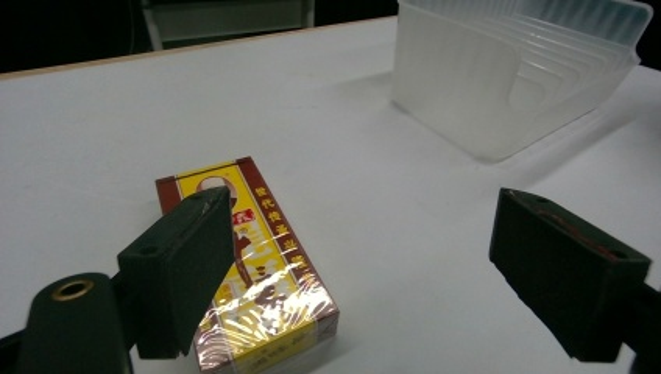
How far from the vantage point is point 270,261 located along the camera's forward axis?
19.9 cm

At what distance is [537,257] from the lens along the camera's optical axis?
0.08m

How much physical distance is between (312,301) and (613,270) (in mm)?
144

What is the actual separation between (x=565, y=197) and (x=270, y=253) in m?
0.28

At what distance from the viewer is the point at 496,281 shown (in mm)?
240

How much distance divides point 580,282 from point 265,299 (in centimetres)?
14.7

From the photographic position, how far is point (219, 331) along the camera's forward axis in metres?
0.17

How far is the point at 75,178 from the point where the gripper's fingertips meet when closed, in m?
0.25

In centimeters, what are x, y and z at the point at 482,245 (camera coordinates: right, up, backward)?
(12.0, -4.6, -26.4)

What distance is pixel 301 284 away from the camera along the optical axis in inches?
7.51

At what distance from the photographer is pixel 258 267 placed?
19.5 cm

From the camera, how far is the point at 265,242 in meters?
0.21

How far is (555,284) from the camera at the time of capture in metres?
0.07

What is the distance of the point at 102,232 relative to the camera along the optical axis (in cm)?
22.7

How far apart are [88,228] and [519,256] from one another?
0.25 meters

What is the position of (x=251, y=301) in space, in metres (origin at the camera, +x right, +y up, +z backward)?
(-0.041, -0.061, -0.179)

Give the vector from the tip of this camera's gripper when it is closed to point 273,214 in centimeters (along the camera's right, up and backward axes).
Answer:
(-4.8, -1.2, -11.4)

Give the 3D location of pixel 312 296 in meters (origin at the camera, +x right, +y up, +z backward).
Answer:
(-0.009, -0.061, -0.186)
